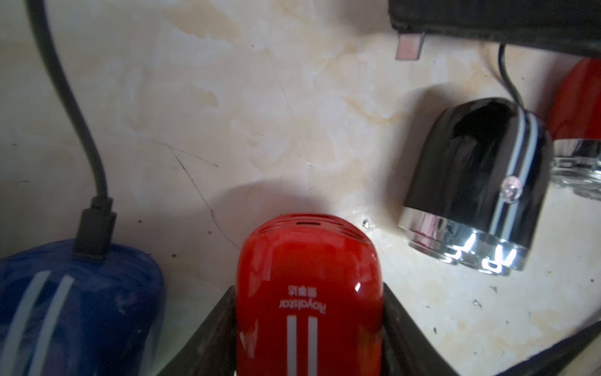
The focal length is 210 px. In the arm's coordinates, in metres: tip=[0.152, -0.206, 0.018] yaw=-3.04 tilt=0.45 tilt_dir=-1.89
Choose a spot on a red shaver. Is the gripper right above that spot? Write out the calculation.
Red shaver: at (308, 257)
Where the gripper would land: (302, 300)
Error right in the picture ~ -0.002 m
Error up in the picture ~ 0.028 m
Picture right, in the arm's axes = (cos(yaw), sin(yaw)) = (cos(-3.04), sin(-3.04)) = (-0.995, -0.101)
Picture up, in the arm's axes = (-sin(yaw), cos(yaw)) = (0.101, -0.995)
Move = error right * picture right + error up * picture up = -0.002 * (-0.995, -0.101) + 0.028 * (0.101, -0.995) = (0.005, -0.028) m
Goal = tip + move = (0.152, -0.206) + (0.005, -0.028) = (0.157, -0.234) m
Distance to move = sqrt(0.005**2 + (-0.028)**2) = 0.028 m
Lined up (within 0.02 m)? 0.028 >= 0.02, so no
